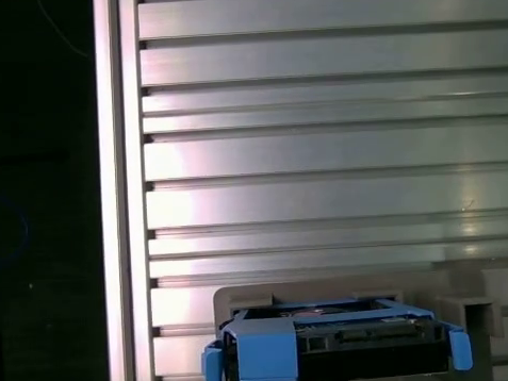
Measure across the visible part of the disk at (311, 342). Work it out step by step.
Physical span ~ 11.5 cm
Edge pixels: (205, 347), (467, 335)
Span in pixels = sqrt((467 - 205)**2 + (347 - 335)**2) = 262 px
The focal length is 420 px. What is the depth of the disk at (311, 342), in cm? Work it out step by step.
Distance = focal length * physical span / span in pixels = 420 * 11.5 / 262 = 18.4 cm
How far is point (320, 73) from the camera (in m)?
0.348
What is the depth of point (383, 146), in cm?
34.6
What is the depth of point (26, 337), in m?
1.172
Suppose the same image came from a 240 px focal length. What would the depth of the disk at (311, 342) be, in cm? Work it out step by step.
Distance = focal length * physical span / span in pixels = 240 * 11.5 / 262 = 10.5 cm
